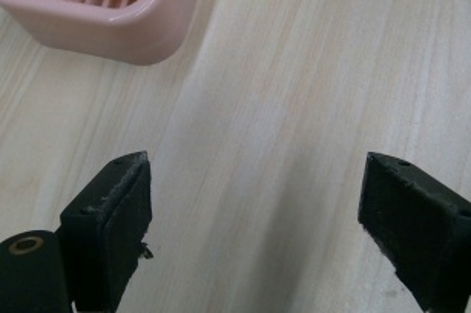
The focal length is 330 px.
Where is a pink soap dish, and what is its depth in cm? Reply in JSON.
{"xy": [121, 22], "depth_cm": 13.2}
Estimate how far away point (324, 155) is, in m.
0.14
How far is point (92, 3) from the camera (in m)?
0.15
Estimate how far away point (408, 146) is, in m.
0.14
